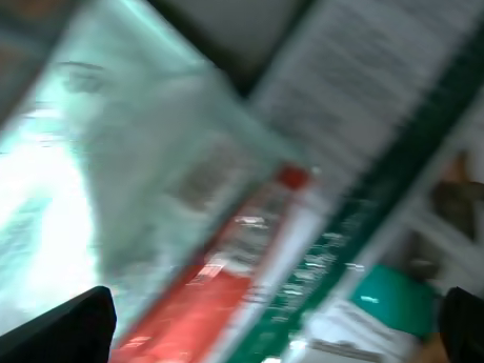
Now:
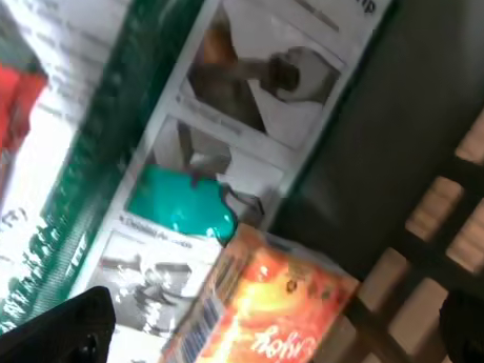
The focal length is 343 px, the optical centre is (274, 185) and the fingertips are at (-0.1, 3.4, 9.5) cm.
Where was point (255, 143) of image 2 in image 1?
[467, 255]
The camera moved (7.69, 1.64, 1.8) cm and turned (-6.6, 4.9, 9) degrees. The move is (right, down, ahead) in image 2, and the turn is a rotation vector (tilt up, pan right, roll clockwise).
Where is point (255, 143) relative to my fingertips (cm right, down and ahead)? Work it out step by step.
Same point in image 1: (467, 255)
Lens distortion: small
With the camera's turn undone = (467, 255) rotated by (6.6, -4.9, -9) degrees = (433, 186)
Shift in x = 433 - 255 = 178 px
Pixels from centre = 433 - 274 = 159 px
Depth = (focal length × move right - pixels from centre × move ahead) / shift = (343 × 7.69 - 159 × 1.8) / 178 = (2637.67 - 286.2) / 178 = 2351.47 / 178 = 13.2 cm
Right of the camera = (x - centre x) × depth / focal length = (255 - 274) × 13.2 / 343 = -0.7 cm
Down from the camera = (y - centre y) × depth / focal length = (143 - 185) × 13.2 / 343 = -1.6 cm
From the fingertips = (right, down, depth) - fingertips = (-0.7, -1.6, 13.2) - (-0.1, 3.4, 9.5) = (-0.6, -5.0, 3.7) cm
Between the fingers? no
